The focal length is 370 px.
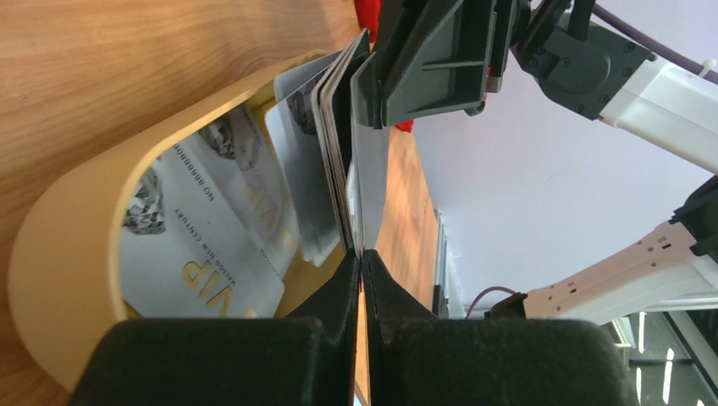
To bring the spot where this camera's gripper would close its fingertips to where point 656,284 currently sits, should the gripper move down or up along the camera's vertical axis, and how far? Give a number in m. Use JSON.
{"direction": "down", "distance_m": 0.062}

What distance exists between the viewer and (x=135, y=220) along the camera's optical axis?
0.109 m

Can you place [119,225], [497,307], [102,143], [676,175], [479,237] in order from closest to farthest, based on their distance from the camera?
1. [119,225]
2. [102,143]
3. [497,307]
4. [676,175]
5. [479,237]

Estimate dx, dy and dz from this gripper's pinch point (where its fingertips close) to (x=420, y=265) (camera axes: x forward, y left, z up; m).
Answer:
(0.376, -0.079, -0.065)

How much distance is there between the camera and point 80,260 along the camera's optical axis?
0.242ft

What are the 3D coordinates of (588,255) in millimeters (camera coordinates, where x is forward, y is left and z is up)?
(758, -467, -101)

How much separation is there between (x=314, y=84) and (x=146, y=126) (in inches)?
2.56

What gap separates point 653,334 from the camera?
3.475m

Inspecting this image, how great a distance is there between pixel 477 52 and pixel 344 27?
217 millimetres

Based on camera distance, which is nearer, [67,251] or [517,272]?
[67,251]

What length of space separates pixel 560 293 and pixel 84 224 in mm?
486

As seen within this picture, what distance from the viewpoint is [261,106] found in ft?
0.639

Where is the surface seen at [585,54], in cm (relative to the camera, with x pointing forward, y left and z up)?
(25.4, -15.4, 10.7)

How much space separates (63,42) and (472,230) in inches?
29.99

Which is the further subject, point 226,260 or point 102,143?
point 226,260

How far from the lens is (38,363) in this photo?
0.085m

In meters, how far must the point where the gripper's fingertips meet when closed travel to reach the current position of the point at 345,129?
0.050

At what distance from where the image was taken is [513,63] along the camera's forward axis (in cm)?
59.6

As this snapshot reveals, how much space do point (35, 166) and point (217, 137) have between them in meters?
0.067

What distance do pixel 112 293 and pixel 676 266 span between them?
46.0cm

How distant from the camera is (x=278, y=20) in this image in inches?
9.68

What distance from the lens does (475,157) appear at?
69.8 centimetres

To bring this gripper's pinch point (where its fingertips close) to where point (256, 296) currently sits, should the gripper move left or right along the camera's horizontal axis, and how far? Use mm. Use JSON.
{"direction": "left", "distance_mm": 45}

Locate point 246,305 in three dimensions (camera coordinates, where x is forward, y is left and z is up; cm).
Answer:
(14.8, 4.8, -4.0)

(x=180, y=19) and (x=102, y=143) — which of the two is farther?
(x=180, y=19)

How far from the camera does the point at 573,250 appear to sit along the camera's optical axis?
2.501 feet

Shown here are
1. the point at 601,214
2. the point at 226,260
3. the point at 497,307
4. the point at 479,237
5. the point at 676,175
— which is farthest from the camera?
the point at 479,237
